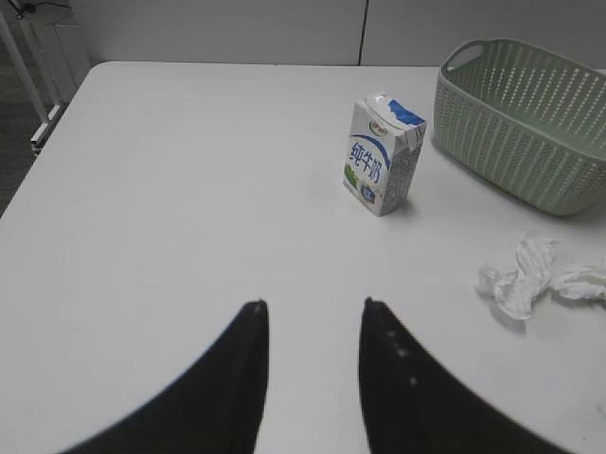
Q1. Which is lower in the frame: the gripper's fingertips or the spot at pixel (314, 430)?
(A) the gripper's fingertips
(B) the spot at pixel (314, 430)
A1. B

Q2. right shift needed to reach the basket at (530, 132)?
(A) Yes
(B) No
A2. A

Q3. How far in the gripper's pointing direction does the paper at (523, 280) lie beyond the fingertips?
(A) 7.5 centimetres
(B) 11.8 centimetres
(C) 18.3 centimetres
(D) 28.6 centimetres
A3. D

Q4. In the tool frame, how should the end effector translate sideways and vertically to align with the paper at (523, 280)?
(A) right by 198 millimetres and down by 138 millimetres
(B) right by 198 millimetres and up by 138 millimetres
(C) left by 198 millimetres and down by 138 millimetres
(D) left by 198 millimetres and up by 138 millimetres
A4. A

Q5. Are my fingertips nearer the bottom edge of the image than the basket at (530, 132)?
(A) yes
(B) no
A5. A

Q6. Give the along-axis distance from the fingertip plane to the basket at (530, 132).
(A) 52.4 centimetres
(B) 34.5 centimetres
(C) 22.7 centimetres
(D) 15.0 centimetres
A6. B

